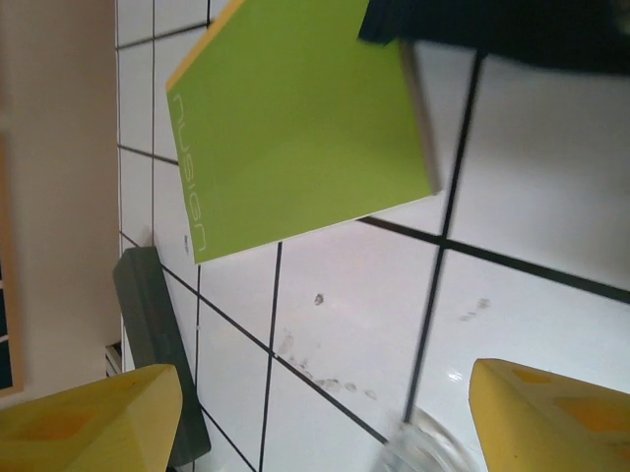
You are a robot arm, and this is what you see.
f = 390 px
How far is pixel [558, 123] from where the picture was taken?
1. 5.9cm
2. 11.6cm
2
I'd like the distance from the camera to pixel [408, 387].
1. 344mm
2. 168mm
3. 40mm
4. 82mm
2
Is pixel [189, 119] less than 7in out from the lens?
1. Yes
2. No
2
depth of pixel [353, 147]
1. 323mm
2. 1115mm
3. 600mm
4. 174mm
4
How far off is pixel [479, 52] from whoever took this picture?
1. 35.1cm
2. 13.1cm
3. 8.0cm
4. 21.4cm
2
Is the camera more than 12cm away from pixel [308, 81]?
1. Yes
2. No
1
